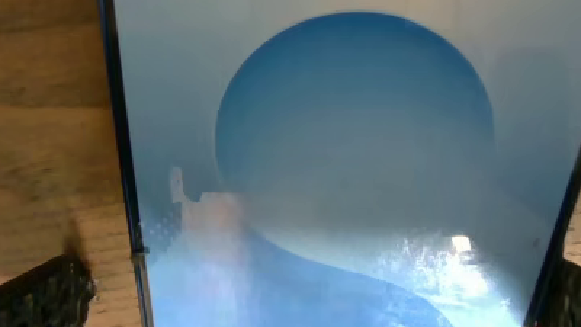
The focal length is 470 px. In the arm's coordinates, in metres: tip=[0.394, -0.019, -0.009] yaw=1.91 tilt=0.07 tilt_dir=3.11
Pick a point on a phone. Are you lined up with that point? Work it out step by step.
Phone: pixel (368, 6)
Where the gripper would land: (311, 283)
Offset right in the picture ~ 0.008 m
Offset up in the picture ~ 0.056 m
Picture right, in the arm's axes = (cos(yaw), sin(yaw)) = (cos(1.91), sin(1.91)) = (-0.333, 0.943)
Picture up, in the arm's axes = (-sin(yaw), cos(yaw)) = (-0.943, -0.333)
Move = offset right * picture right + offset up * picture up = 0.008 * (-0.333, 0.943) + 0.056 * (-0.943, -0.333) = (-0.055, -0.011) m
Goal = tip + move = (0.394, -0.019) + (-0.055, -0.011) = (0.339, -0.030) m
Distance to move = sqrt((-0.055)**2 + (-0.011)**2) = 0.056 m
Lined up (within 0.02 m)? 0.056 >= 0.02, so no
